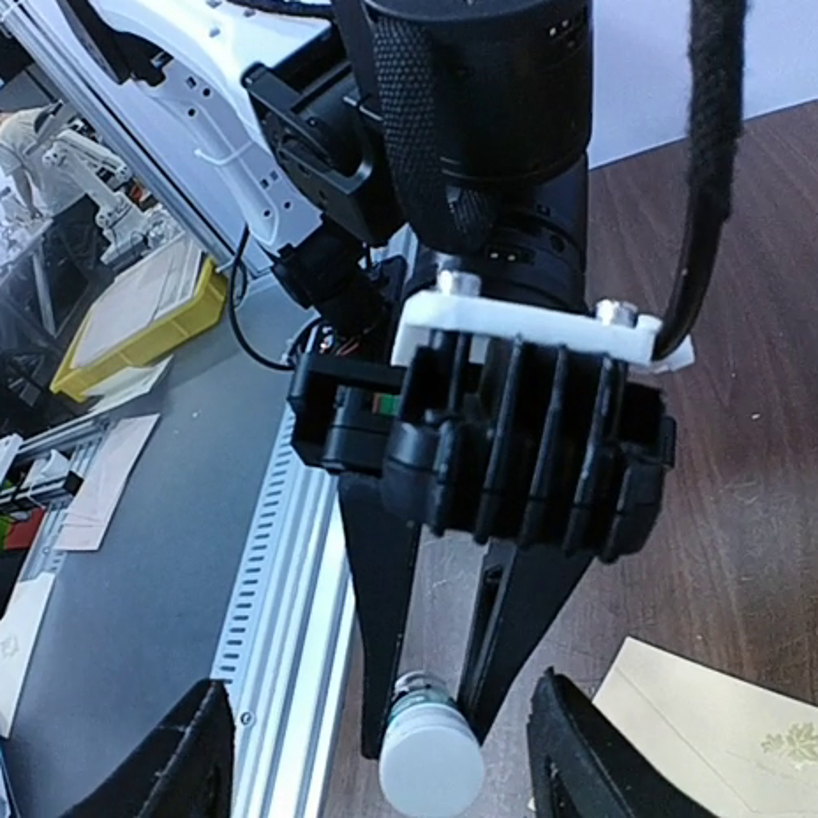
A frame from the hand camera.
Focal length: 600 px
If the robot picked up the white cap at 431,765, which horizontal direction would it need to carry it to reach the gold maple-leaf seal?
right
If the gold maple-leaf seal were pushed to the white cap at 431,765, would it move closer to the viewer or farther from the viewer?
closer
